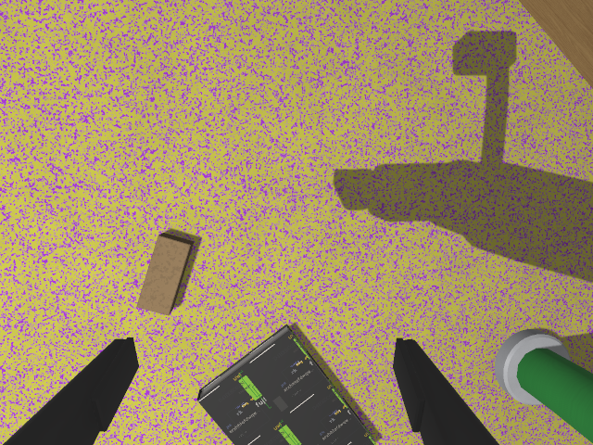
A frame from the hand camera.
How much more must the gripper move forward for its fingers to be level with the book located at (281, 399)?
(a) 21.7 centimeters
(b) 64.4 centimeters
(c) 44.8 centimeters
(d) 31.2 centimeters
a
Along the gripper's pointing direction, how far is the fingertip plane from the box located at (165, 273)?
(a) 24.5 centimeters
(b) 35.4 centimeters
a
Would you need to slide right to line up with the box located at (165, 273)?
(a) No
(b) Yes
a
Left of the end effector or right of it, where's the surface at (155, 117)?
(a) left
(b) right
a
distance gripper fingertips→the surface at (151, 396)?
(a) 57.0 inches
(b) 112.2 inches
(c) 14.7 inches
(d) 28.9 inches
c
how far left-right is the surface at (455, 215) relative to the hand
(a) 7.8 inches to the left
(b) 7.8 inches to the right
b
